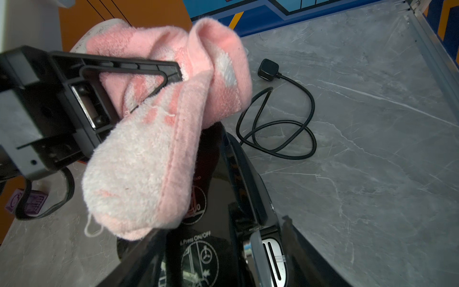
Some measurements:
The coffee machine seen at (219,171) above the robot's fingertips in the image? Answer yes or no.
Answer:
yes
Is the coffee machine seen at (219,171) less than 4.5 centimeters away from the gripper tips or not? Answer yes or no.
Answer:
yes
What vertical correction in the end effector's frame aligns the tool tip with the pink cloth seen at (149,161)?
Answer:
up by 4.1 centimeters
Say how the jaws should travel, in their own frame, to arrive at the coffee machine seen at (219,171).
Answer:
left by 0.4 centimeters, then up by 2.2 centimeters, then forward by 2.6 centimeters
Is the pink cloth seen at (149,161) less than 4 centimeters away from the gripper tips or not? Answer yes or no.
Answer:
no
